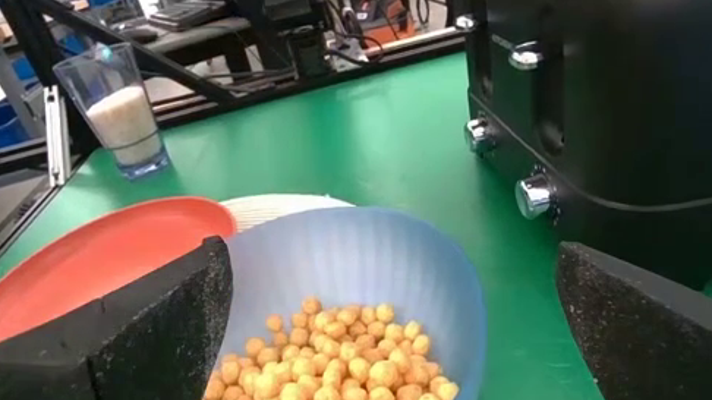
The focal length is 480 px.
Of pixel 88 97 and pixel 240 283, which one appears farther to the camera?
pixel 88 97

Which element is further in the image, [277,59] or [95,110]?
[277,59]

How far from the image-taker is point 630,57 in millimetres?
207

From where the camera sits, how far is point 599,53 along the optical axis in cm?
21.6

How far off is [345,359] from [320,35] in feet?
1.839

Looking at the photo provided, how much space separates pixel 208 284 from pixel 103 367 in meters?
0.034

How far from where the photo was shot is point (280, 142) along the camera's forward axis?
1.885 ft

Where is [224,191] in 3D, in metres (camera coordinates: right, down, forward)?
(-0.138, -0.010, 0.494)

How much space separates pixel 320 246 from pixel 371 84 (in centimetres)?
45.2

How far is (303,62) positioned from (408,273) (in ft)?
1.703

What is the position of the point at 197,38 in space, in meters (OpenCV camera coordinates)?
(-0.483, -0.490, 1.401)

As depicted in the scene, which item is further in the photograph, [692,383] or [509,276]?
[509,276]

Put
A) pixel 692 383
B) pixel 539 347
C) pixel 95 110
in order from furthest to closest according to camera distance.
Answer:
pixel 95 110, pixel 539 347, pixel 692 383

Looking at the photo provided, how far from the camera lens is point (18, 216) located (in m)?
0.570

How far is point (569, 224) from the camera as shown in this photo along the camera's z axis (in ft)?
0.915

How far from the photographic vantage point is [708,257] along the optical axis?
25.1 centimetres

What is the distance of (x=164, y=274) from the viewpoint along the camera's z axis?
85 mm

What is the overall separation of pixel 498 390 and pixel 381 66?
580 millimetres

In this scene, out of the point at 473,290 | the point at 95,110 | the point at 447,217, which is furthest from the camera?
the point at 95,110

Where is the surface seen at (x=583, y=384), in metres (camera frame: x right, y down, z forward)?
(0.107, 0.087, 0.227)

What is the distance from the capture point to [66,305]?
14.45 inches

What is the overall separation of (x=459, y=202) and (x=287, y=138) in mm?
273

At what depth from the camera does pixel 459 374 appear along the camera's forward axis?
0.214 meters
